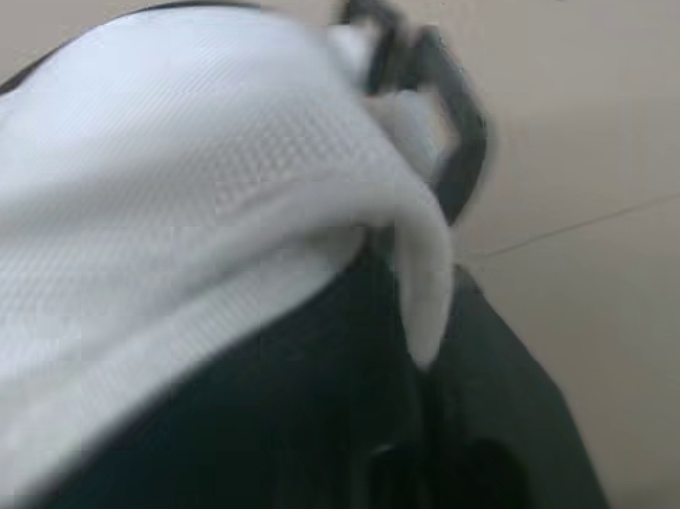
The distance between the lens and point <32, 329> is 0.065 meters.
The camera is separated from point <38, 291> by 0.067 meters.
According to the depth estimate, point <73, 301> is 0.065 meters from the camera.
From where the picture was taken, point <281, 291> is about 0.061 meters away.
